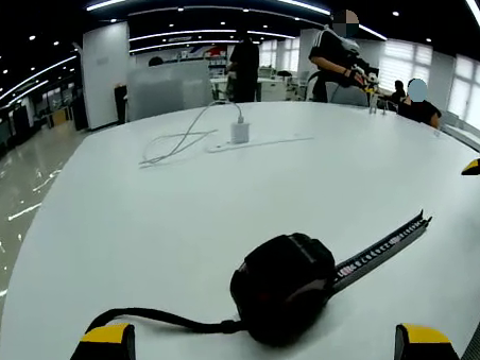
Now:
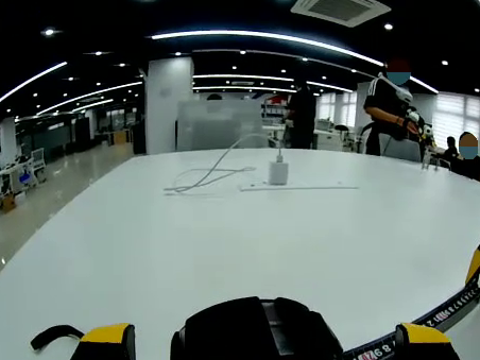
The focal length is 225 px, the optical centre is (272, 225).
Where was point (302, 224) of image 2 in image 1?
[272, 177]
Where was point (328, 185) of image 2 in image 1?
[285, 138]
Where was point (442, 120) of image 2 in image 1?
[390, 65]
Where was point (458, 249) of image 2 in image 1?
[404, 189]
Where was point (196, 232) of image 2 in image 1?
[186, 197]
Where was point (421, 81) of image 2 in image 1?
[368, 28]
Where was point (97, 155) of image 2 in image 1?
[38, 142]
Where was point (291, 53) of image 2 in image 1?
[231, 5]
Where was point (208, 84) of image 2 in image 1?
[144, 45]
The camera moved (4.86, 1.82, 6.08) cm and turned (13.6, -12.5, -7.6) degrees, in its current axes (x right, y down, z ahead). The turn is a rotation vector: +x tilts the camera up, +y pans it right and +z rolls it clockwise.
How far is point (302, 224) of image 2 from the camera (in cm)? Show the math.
Match in image 1: (272, 177)
Lens distortion: small
Without the rotation = (272, 177) rotated by (-13.6, 12.5, 7.6) degrees = (324, 234)
Shift in x = 324 − 302 = 22 px
Pixels from centre = 324 − 272 = 52 px
Depth = (focal length × move right − pixels from centre × move ahead) / shift = (225 × 4.86 − 52 × 6.08) / 22 = (1093.5 − 316.16) / 22 = 777.34 / 22 = 35.3 cm
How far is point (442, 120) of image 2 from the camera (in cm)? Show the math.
Match in image 1: (390, 65)
Lens distortion: too large to triangulate
Estimated depth ≈ 389.3 cm
